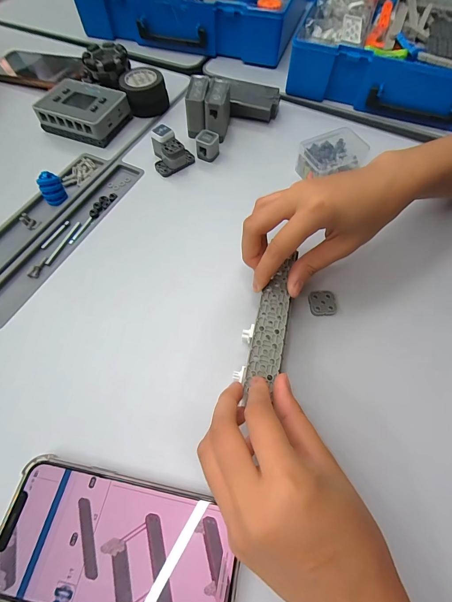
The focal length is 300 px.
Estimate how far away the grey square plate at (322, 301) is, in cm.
28.9
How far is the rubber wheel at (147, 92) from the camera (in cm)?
42.5
